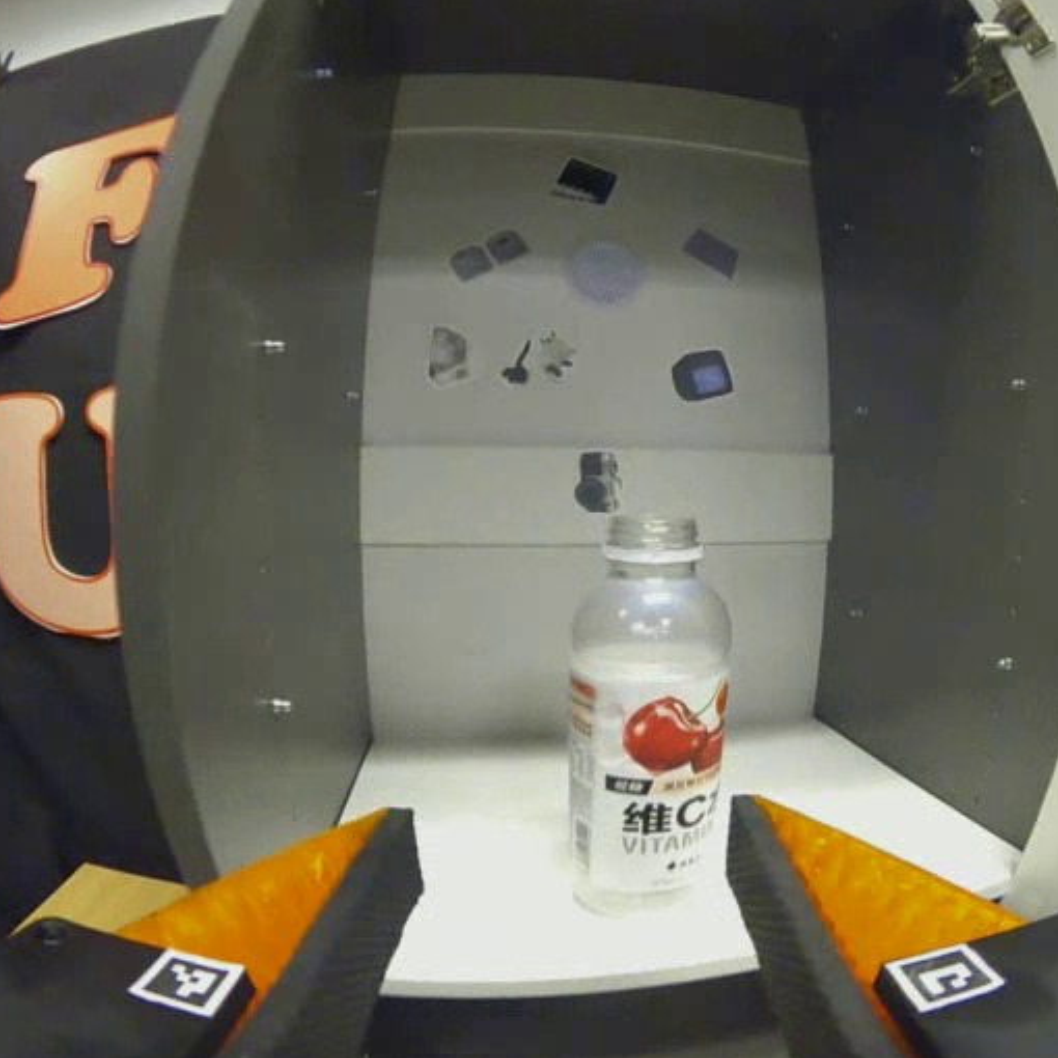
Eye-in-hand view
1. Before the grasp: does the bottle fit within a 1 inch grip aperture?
No
